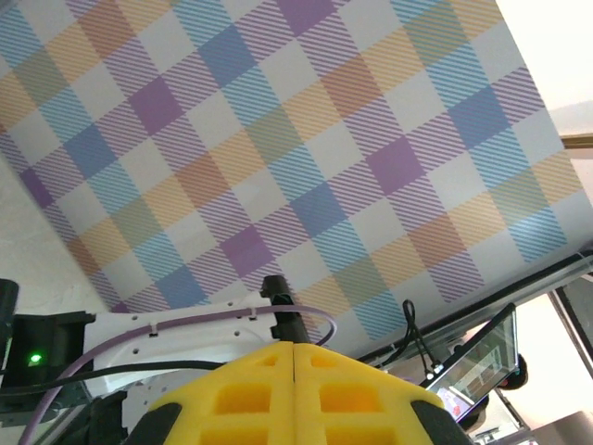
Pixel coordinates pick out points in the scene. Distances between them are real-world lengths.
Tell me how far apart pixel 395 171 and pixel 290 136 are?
218mm

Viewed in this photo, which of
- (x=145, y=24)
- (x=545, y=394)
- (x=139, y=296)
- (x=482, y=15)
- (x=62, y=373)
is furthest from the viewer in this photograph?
(x=545, y=394)

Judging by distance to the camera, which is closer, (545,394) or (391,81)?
(391,81)

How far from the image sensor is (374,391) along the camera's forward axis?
0.068m

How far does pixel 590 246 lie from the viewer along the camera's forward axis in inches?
27.76

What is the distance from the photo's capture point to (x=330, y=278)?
2.531 ft

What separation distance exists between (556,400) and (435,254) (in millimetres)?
4787

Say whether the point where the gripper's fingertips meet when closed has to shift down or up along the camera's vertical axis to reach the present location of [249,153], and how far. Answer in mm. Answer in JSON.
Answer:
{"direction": "up", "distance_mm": 177}

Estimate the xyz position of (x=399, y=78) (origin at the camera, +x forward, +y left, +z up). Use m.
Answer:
(0.681, -0.204, 0.273)

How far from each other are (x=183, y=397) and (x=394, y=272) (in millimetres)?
734

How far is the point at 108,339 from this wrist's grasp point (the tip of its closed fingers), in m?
0.294

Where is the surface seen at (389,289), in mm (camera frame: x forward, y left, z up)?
(765, -207, -139)

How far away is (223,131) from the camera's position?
72.9cm

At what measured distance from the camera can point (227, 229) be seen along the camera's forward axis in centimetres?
76.8

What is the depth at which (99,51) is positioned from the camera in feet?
2.359

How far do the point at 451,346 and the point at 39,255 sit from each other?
821 mm

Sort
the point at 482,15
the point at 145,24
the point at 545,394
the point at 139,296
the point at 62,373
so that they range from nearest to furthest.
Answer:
1. the point at 62,373
2. the point at 482,15
3. the point at 145,24
4. the point at 139,296
5. the point at 545,394

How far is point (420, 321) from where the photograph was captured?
773 mm

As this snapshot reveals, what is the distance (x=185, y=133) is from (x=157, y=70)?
133 millimetres

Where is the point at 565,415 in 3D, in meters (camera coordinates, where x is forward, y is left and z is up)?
(4.167, -3.169, -2.217)

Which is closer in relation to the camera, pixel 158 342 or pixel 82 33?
pixel 158 342

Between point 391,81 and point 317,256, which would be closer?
point 391,81

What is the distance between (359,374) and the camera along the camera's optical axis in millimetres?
72

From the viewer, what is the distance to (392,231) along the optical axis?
2.431 ft

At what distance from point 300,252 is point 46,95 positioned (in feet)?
2.029

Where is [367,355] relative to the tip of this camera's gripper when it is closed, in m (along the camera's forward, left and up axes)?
(0.687, -0.163, -0.248)

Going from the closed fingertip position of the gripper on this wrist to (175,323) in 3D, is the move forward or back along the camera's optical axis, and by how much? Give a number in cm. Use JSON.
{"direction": "forward", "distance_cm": 26.1}
